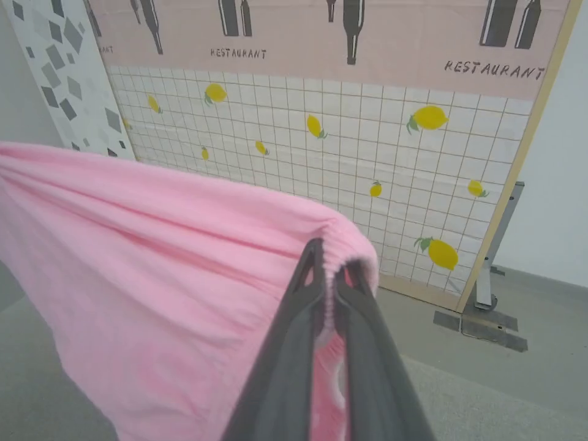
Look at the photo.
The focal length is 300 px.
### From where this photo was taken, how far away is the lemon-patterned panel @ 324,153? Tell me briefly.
Along the camera's viewing axis, the lemon-patterned panel @ 324,153 is 72.1 centimetres out.

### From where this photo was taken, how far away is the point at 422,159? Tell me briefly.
Along the camera's viewing axis, the point at 422,159 is 60.8 centimetres out.

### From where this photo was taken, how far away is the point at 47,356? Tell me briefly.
Along the camera's viewing axis, the point at 47,356 is 40.5 centimetres out.

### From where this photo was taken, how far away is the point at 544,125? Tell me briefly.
Along the camera's viewing axis, the point at 544,125 is 59.0 centimetres out.

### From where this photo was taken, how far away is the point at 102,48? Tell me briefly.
Along the camera's viewing axis, the point at 102,48 is 90.6 centimetres out.

